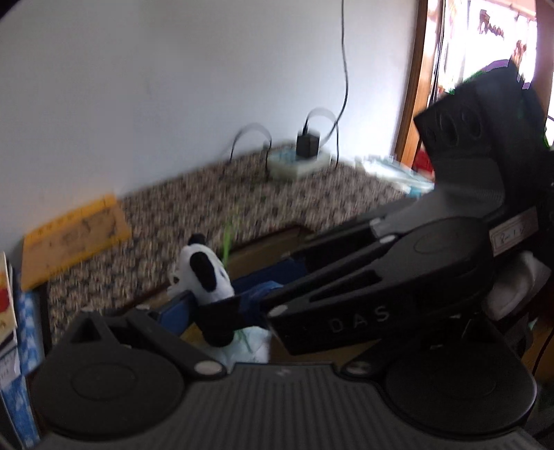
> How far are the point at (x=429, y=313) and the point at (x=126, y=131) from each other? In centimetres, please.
Roughly 59.9 cm in a straight line.
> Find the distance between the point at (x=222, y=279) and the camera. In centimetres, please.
About 14.2 cm.
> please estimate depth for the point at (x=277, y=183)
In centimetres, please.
Somewhere near 58.2 cm.
